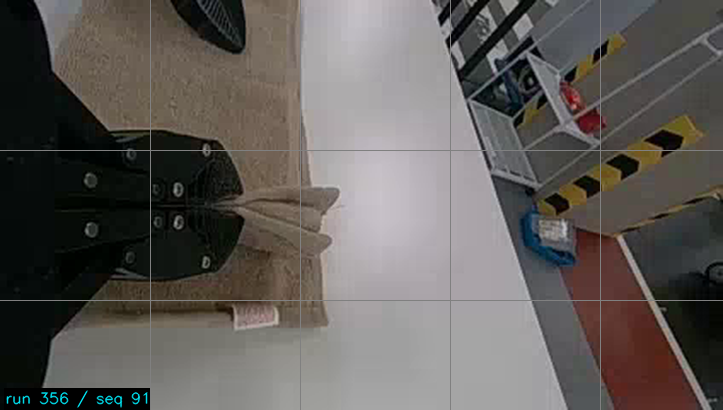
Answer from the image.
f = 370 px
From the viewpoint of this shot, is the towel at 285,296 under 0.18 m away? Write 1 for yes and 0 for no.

0

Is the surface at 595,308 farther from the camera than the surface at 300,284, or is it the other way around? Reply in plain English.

That would be the surface at 595,308.

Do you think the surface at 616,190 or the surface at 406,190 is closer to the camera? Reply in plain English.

The surface at 406,190 is closer.

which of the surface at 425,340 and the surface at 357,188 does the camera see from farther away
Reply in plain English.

The surface at 357,188 is deeper.

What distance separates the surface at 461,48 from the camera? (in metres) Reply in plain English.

Estimated at 2.762 m.

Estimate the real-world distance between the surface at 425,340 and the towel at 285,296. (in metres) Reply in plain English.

Approximately 0.122 m.

